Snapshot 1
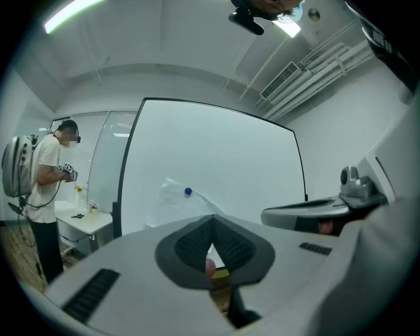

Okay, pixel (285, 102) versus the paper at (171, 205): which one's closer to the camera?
The paper at (171, 205)
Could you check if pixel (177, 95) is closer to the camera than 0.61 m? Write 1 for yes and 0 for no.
0
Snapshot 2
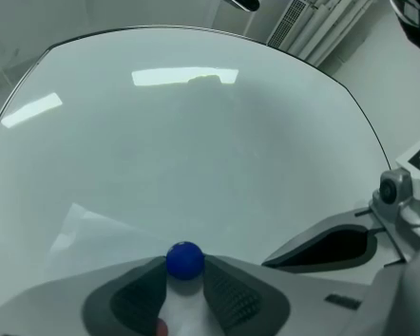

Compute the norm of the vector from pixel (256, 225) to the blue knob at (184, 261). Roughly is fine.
0.07 m
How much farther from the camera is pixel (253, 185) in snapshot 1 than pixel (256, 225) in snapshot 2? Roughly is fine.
0.35 m
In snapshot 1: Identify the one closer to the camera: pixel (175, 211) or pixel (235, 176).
Pixel (175, 211)
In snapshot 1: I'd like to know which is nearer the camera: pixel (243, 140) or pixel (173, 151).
Pixel (173, 151)
